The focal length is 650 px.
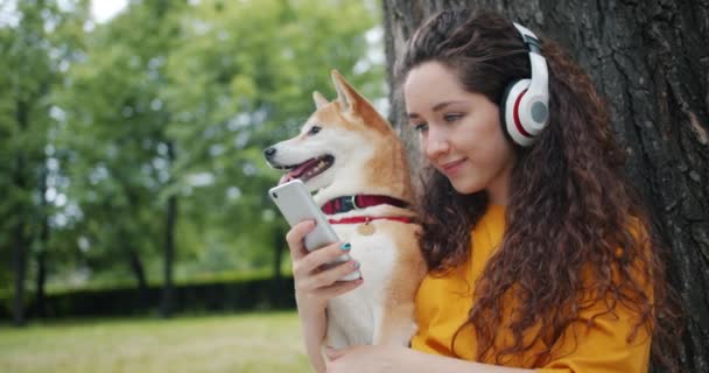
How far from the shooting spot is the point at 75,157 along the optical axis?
65.9ft

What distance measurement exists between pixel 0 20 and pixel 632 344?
20.6 meters

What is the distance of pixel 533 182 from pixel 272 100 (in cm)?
1689

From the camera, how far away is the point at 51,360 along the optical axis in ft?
33.3

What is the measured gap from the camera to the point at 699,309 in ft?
6.39

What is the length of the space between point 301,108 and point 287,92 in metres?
0.63

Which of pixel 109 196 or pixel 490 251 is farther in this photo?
pixel 109 196

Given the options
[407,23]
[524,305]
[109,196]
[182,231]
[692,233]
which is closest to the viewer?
[524,305]

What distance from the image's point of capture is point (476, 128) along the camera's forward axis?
67.6 inches

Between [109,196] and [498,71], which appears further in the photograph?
[109,196]

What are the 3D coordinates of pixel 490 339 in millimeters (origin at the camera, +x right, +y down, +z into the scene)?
(350, 395, 1671)

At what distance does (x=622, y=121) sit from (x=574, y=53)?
0.28m

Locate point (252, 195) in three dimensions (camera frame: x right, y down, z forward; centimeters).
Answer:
(-302, 26, 1916)

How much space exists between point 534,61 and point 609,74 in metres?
0.49

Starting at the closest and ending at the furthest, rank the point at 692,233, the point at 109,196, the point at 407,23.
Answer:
the point at 692,233, the point at 407,23, the point at 109,196

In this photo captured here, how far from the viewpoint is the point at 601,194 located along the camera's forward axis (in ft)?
5.63

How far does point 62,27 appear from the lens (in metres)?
19.1

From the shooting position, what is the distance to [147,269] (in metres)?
29.4

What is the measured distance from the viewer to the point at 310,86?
704 inches

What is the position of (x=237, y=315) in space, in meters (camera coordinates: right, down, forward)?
(-3.48, 3.82, 19.22)

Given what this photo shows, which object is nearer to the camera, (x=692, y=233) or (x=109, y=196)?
(x=692, y=233)

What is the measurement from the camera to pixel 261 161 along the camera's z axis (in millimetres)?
17422

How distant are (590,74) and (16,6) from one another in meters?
19.9
